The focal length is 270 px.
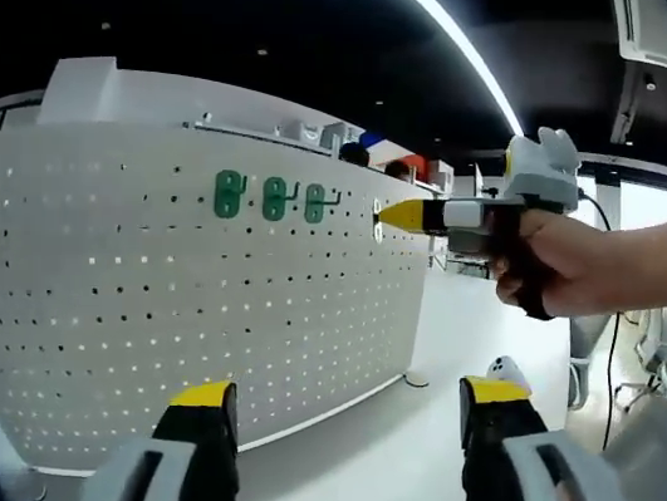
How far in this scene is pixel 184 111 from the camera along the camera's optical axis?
82.27 inches

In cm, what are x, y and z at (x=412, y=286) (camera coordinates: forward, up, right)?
(46.0, -6.5, 14.2)

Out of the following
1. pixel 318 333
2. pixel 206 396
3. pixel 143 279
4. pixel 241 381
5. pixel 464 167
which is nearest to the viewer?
pixel 206 396

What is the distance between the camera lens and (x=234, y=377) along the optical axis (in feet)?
0.83

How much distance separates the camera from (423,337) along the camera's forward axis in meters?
0.70

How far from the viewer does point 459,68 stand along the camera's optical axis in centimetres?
215.3

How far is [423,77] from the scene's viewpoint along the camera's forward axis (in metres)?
2.42

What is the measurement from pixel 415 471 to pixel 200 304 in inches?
12.77

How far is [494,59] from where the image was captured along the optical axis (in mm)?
1863

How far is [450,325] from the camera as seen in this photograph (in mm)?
793

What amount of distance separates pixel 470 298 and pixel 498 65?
2615 mm

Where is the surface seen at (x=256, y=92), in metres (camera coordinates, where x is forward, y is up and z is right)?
(2.532, 1.786, -0.881)

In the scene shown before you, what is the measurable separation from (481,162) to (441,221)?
5.77 metres

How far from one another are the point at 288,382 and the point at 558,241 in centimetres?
32.5

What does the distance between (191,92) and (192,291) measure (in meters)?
2.84

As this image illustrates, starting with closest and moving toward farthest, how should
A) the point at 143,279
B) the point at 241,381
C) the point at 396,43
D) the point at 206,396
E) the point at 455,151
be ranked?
the point at 206,396, the point at 143,279, the point at 241,381, the point at 396,43, the point at 455,151

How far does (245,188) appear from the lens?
9.51 inches

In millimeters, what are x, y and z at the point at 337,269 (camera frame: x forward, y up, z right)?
(333, -24, 5)

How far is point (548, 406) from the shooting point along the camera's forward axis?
31.6 centimetres

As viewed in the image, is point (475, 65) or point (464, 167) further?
point (464, 167)

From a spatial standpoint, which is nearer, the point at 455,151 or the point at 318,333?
the point at 318,333

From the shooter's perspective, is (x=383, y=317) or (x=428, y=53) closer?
(x=383, y=317)

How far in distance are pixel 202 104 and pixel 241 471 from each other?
2.92m
